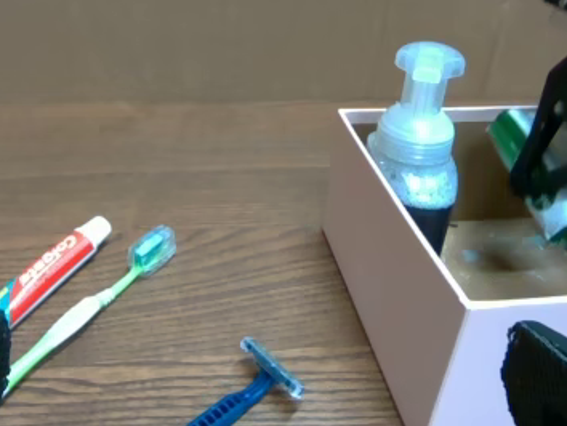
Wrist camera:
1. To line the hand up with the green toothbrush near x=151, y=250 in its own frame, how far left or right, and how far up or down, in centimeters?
left 7 centimeters and down 14 centimeters
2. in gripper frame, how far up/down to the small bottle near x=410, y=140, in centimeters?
down 4 centimeters
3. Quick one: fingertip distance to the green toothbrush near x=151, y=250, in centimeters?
27 centimeters
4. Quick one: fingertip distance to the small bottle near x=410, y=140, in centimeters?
21 centimeters
